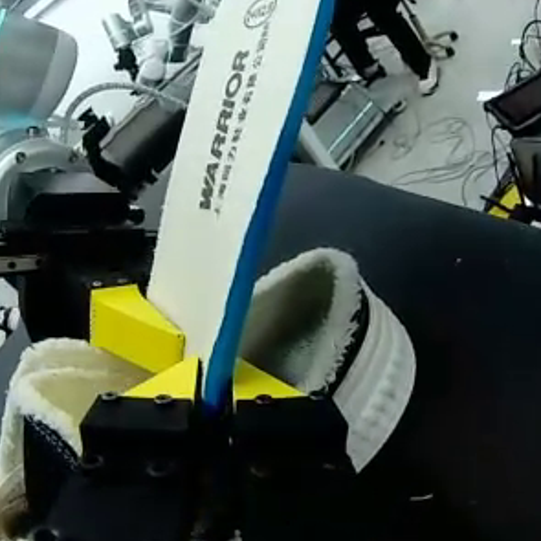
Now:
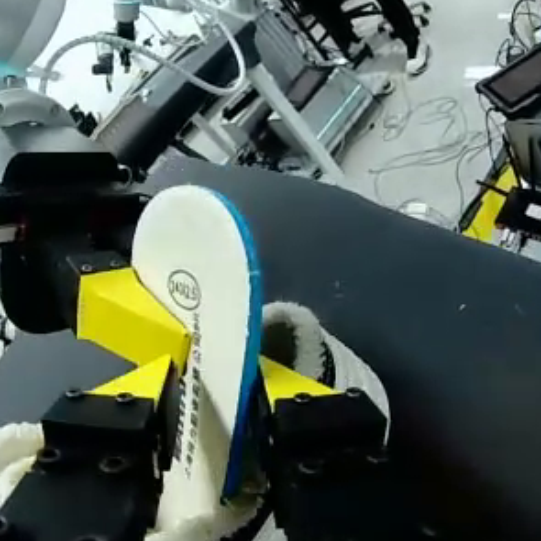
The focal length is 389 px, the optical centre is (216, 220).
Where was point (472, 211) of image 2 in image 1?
hidden
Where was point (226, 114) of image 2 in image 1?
hidden
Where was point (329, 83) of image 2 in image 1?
[341, 99]
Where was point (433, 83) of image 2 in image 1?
[443, 103]
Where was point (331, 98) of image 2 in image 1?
[343, 113]
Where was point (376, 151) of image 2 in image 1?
[385, 168]
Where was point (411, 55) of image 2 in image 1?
[423, 76]
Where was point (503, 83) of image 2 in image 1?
[510, 102]
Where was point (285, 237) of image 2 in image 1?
[297, 214]
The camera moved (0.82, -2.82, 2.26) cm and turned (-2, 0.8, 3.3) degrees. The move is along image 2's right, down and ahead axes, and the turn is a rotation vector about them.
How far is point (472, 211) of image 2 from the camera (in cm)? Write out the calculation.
Match in image 1: hidden, so can't triangulate
Depth ≈ 94.1 cm
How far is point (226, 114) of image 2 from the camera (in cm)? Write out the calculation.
Match in image 1: hidden, so can't triangulate
Depth ≈ 211.5 cm
